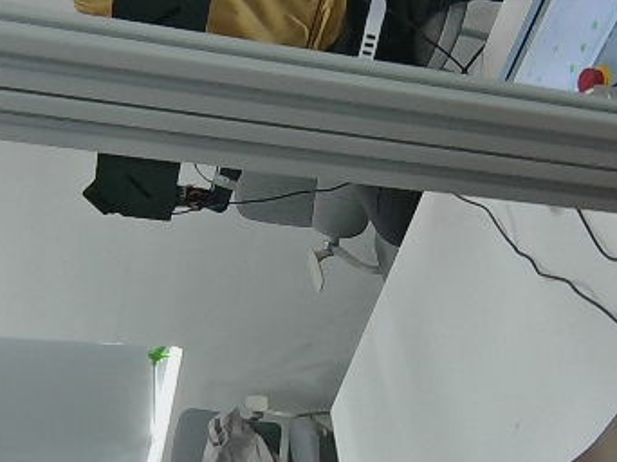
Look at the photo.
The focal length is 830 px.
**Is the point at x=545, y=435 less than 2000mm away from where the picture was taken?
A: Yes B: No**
A

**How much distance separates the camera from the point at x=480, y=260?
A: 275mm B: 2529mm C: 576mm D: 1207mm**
D

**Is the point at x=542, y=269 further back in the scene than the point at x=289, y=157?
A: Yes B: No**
A

